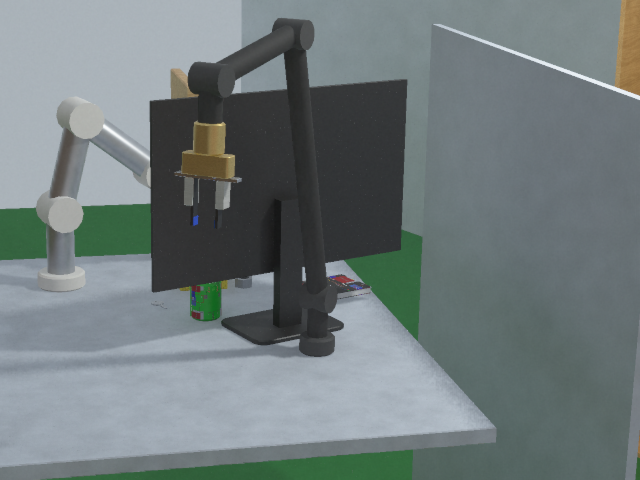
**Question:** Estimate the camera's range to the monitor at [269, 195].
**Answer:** ~2.76 m

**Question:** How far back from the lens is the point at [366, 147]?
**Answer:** ~2.87 m

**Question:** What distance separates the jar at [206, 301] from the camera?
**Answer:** ~2.86 m

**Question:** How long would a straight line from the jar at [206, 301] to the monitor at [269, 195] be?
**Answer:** ~0.28 m

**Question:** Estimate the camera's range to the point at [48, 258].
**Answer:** ~3.06 m

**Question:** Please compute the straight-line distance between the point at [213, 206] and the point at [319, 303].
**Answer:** ~0.28 m

